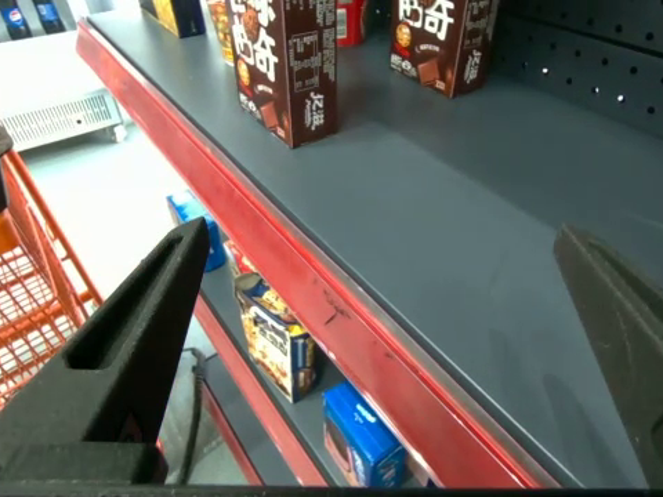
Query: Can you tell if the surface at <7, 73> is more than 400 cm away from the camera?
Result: No.
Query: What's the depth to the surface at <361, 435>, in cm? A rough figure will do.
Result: About 42 cm.
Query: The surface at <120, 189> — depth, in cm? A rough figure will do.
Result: About 165 cm.
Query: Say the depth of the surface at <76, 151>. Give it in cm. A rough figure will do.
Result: About 182 cm.
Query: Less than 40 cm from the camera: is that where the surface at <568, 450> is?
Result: Yes.
